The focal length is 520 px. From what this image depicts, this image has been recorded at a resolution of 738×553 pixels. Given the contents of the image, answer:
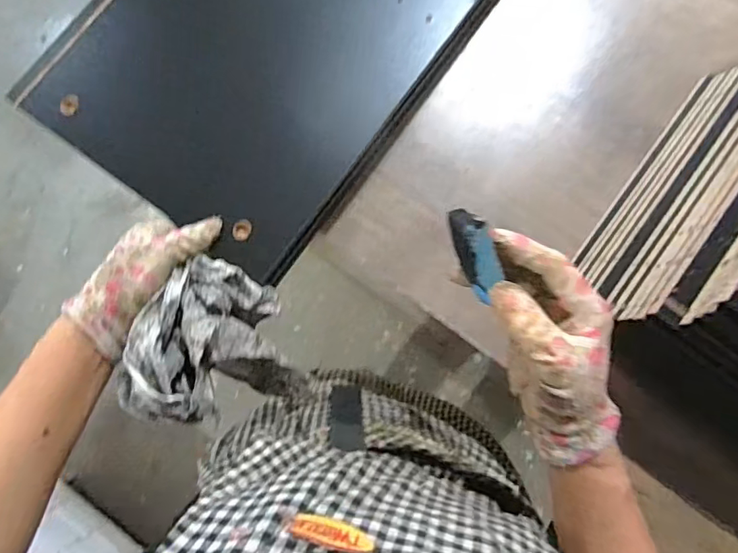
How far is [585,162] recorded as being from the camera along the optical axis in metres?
0.535

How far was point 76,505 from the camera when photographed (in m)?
1.206

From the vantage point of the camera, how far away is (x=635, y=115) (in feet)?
1.763

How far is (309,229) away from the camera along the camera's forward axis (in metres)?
0.482

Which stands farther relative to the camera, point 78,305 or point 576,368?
point 78,305

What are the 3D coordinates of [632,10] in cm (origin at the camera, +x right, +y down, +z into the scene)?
(27.9, -28.3, 55.6)

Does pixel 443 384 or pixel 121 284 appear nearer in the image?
pixel 121 284

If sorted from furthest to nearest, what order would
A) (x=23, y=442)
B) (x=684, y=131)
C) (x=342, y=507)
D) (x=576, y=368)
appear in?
(x=684, y=131) > (x=23, y=442) > (x=576, y=368) > (x=342, y=507)

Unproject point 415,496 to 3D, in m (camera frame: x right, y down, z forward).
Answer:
(0.028, 0.134, 0.320)

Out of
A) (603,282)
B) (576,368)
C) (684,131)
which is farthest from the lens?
(684,131)

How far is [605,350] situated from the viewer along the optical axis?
327mm

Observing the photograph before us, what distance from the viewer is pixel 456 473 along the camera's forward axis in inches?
17.84

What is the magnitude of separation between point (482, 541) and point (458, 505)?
4.0 centimetres

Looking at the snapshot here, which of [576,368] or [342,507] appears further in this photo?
[576,368]

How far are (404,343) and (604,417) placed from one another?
41.53 inches

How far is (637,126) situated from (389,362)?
37.78 inches

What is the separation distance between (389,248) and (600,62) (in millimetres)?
297

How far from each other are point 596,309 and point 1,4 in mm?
2039

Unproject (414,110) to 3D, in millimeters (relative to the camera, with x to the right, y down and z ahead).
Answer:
(47, -171, 542)

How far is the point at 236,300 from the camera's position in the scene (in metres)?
0.435

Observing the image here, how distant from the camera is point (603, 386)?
329mm

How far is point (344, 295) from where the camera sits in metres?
1.402

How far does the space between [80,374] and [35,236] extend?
4.380 ft
